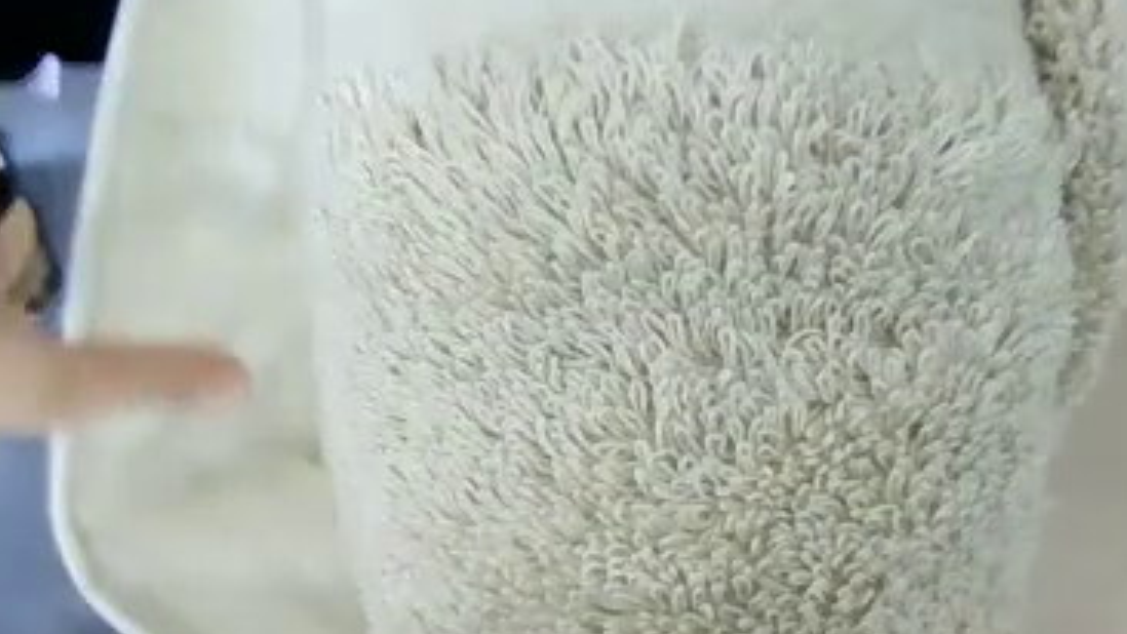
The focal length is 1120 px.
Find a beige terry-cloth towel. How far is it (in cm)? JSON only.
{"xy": [728, 140], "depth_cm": 7.7}
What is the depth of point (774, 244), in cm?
8.0
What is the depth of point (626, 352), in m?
0.082
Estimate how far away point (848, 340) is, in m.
0.082
